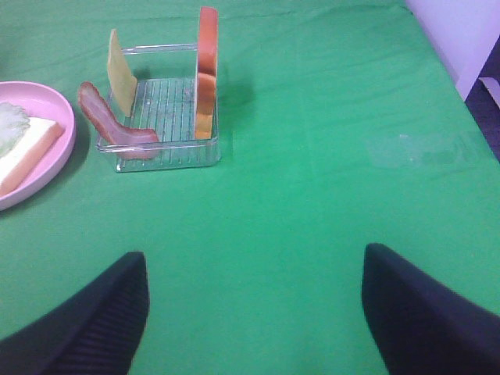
The sideways correction needed to align the end effector with the bacon strip at [94, 105] is 16.1 centimeters left.
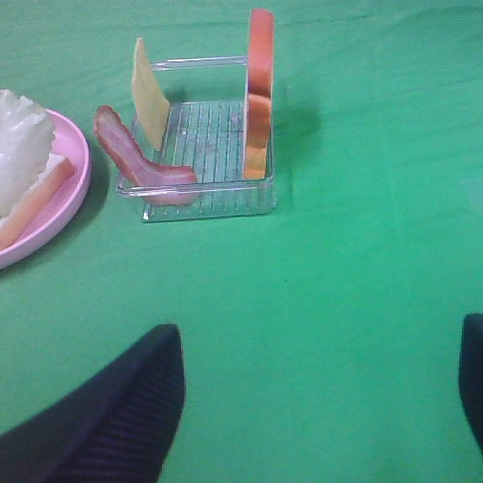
The sideways correction needed to align the end effector with the bacon strip at [117, 141] is 16.0 centimeters left.
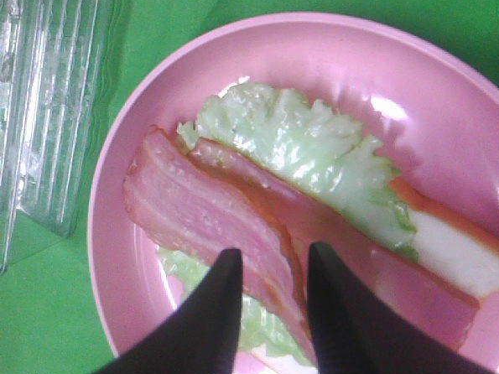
The sideways correction needed to align the end effector with the plate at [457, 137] is 7.1 centimeters right.
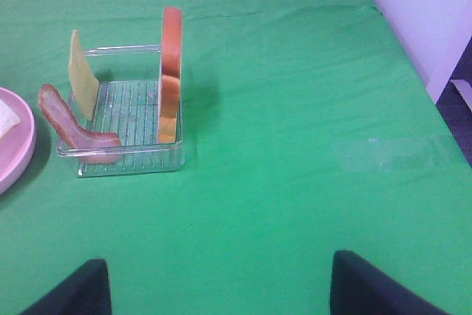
The sideways correction needed to align the end effector with the plate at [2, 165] is 23.6 centimeters left.
